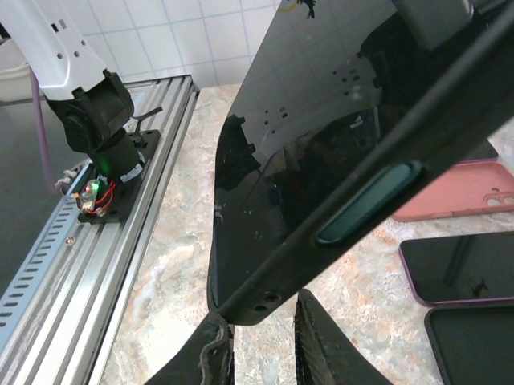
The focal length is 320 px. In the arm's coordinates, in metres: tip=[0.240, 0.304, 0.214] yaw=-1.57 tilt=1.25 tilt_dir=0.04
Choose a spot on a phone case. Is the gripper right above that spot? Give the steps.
Phone case: pixel (479, 188)
Going straight down, the gripper lands: below the image
Error right in the image ≈ 0.226 m
Error up in the image ≈ 0.221 m
Image right, in the arm's axes = (cos(yaw), sin(yaw)) = (cos(-1.57), sin(-1.57)) = (0.001, -1.000)
Image up, in the arm's axes = (-sin(yaw), cos(yaw)) = (1.000, 0.001)
Move = error right × image right + error up × image up = 0.226 × (0.001, -1.000) + 0.221 × (1.000, 0.001) = (0.221, -0.226) m
Goal = tip + move = (0.240, 0.304) + (0.221, -0.226) = (0.461, 0.078) m
Distance to move = √(0.221² + (-0.226)²) = 0.316 m
Lined up (within 0.02 m)? 0.316 ≥ 0.02, so no
